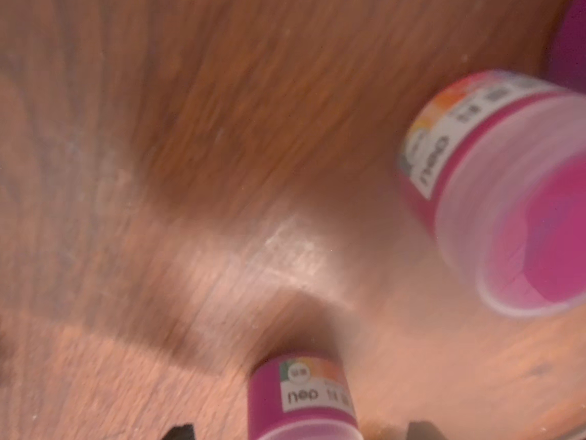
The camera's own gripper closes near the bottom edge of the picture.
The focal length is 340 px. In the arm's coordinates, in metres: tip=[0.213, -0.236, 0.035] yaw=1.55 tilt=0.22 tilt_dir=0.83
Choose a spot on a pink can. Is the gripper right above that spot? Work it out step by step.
Pink can: at (298, 401)
Spot straight below the gripper: (304, 434)
Offset right in the picture ≈ -0.001 m
Offset up in the picture ≈ 0.005 m
Picture right, in the arm's axes = (cos(yaw), sin(yaw)) = (cos(1.55), sin(1.55)) = (0.021, 1.000)
Picture up, in the arm's axes = (-sin(yaw), cos(yaw)) = (-1.000, 0.021)
Move = offset right × picture right + offset up × picture up = -0.001 × (0.021, 1.000) + 0.005 × (-1.000, 0.021) = (-0.005, -0.001) m
Goal = tip + move = (0.213, -0.236) + (-0.005, -0.001) = (0.208, -0.237) m
Length of the move = √((-0.005)² + (-0.001)²) = 0.005 m
Lined up (within 0.02 m)? 0.005 < 0.02, so yes
